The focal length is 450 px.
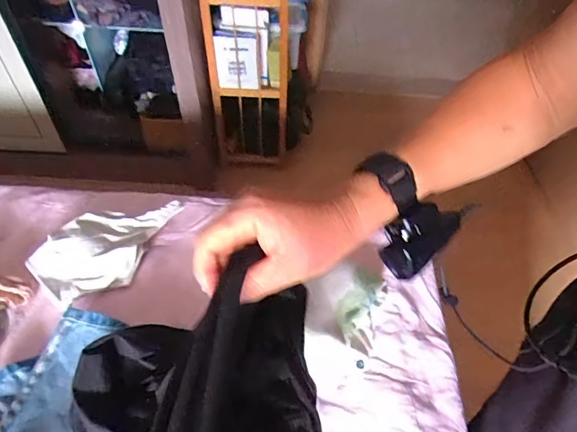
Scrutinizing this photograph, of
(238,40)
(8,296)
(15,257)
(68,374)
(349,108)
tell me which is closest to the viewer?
(68,374)

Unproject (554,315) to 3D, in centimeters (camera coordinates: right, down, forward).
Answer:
(29.1, 10.9, 47.4)

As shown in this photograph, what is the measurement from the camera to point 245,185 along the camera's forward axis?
1.628 m

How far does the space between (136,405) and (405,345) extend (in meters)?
0.389

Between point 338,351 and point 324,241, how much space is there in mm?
360

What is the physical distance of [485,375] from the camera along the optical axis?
2.795ft

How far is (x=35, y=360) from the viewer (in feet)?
2.034

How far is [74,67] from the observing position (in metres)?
1.512

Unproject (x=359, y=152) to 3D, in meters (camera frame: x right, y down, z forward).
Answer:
(0.300, -0.267, 1.853)

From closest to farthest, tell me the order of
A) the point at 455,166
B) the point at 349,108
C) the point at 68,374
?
the point at 455,166 → the point at 68,374 → the point at 349,108

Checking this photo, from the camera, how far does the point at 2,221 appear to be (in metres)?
0.792

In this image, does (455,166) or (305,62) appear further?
(305,62)

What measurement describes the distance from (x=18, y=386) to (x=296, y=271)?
1.630 ft

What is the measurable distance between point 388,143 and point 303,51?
54.6 cm

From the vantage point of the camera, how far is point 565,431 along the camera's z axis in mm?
439

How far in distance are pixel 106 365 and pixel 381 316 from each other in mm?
393

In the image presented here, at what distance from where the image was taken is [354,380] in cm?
62.3

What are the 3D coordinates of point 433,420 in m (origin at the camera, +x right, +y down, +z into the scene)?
(0.204, 0.286, 0.615)

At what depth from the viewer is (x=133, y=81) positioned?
1.604m

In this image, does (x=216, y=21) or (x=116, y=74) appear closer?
(x=216, y=21)

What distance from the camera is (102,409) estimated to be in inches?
21.08

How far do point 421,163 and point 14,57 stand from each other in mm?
1261
